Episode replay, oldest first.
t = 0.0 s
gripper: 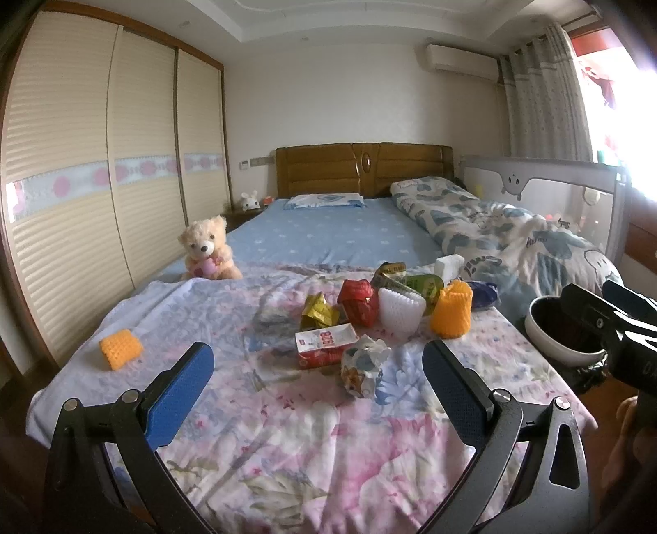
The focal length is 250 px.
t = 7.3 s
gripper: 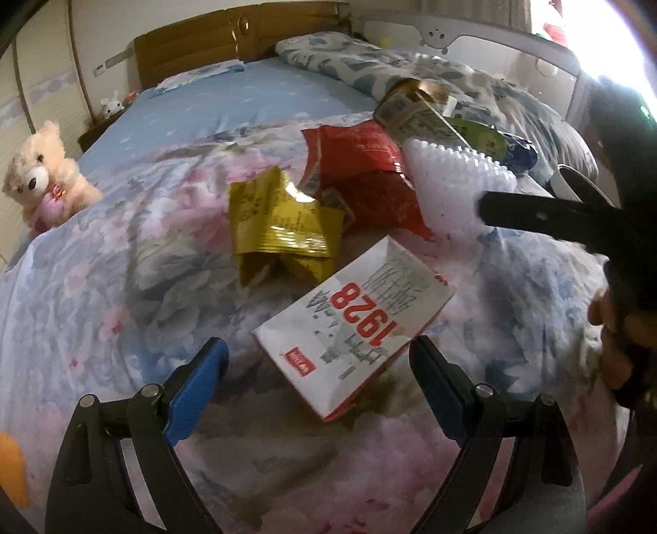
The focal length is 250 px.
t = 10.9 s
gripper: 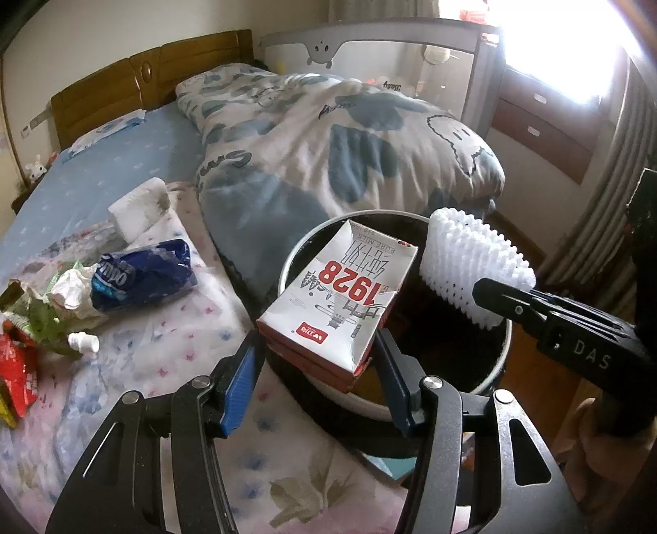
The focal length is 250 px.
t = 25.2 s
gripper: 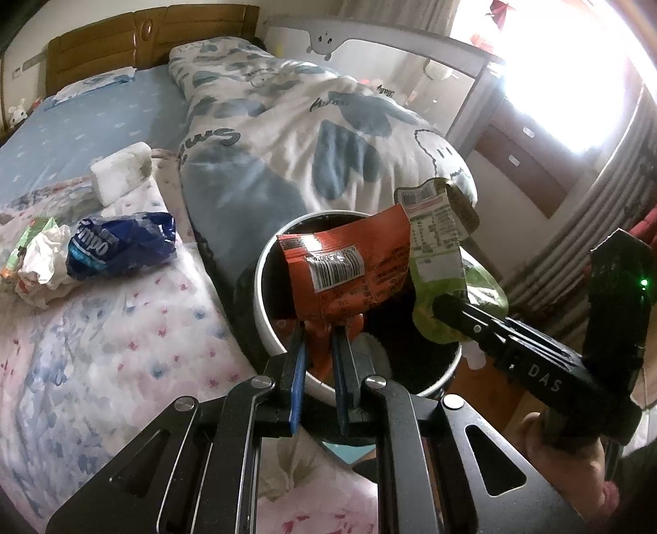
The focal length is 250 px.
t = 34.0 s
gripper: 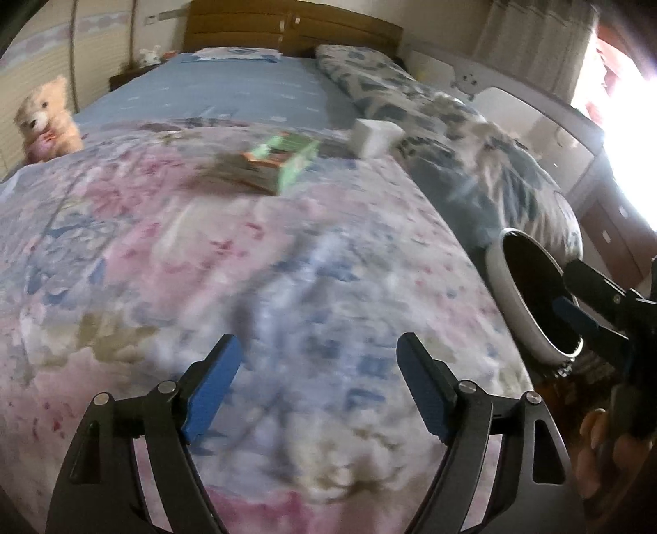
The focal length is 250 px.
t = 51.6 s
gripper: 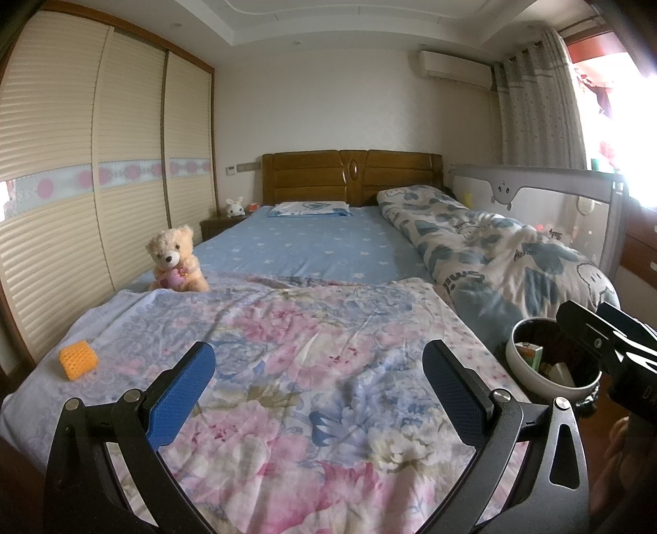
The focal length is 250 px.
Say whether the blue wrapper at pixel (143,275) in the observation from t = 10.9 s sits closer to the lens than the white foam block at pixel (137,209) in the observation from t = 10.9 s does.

yes

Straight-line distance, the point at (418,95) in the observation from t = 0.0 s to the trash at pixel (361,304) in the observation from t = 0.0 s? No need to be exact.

roughly 256 cm

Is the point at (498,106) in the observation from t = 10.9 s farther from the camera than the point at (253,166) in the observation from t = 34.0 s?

yes

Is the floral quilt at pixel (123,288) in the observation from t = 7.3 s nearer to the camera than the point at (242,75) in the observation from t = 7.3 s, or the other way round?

the floral quilt at pixel (123,288) in the observation from t = 7.3 s

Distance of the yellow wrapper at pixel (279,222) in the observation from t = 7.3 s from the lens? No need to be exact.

roughly 12 cm

